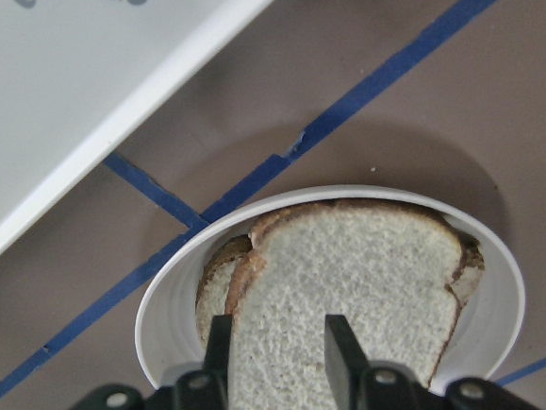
<question>To center the bread at pixel (383, 264) on the gripper's axis, what sideways and vertical motion is required, in centimetres?</question>
<answer>Slide 4.6 cm to the right and 2.2 cm up.</answer>
<question>What depth would a depth sensor at the camera report for the bread at pixel (383, 264), in centimetres?</question>
<answer>Maybe 18.6 cm.</answer>
